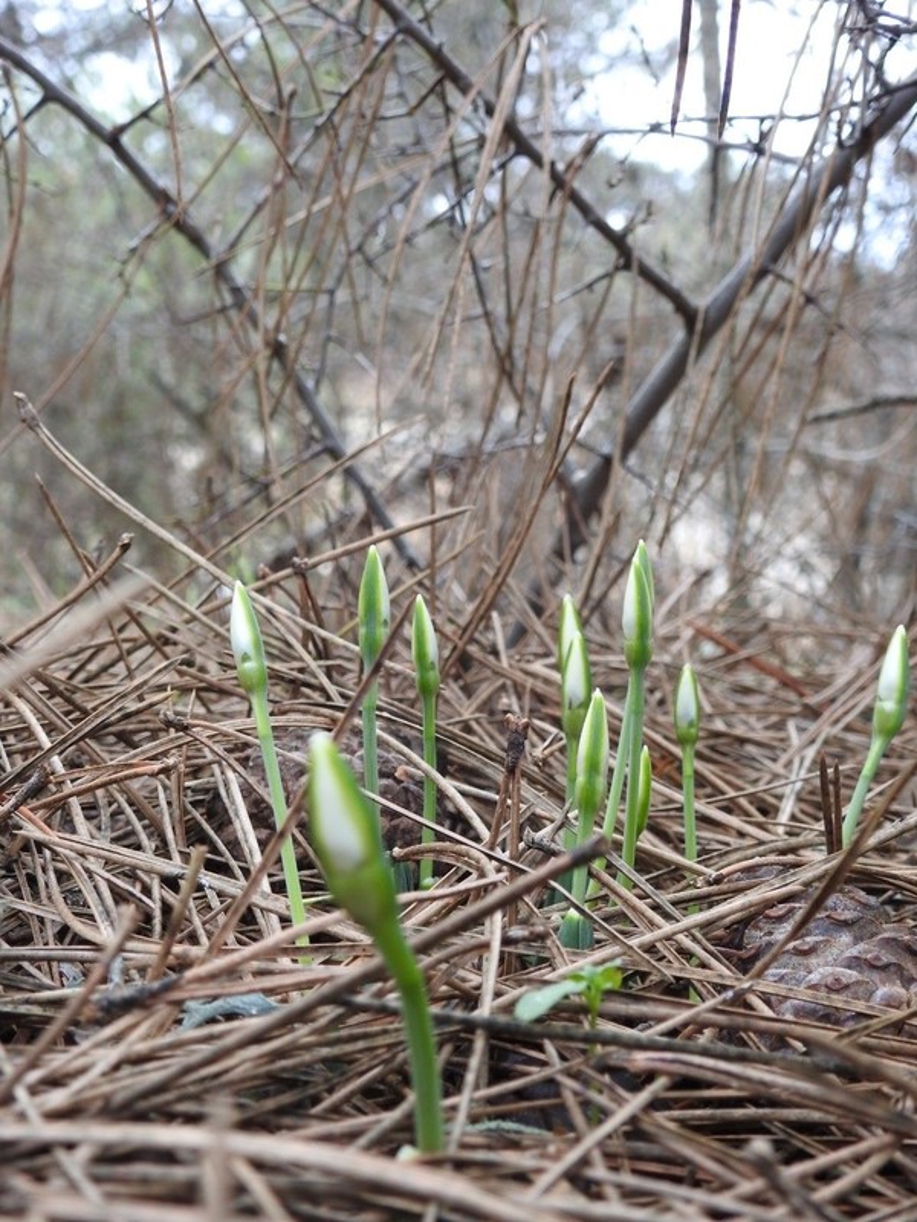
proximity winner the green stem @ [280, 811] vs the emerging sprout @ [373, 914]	The emerging sprout.
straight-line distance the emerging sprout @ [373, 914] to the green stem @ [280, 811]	13 cm.
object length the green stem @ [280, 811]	7 cm.
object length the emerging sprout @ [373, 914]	7 cm.
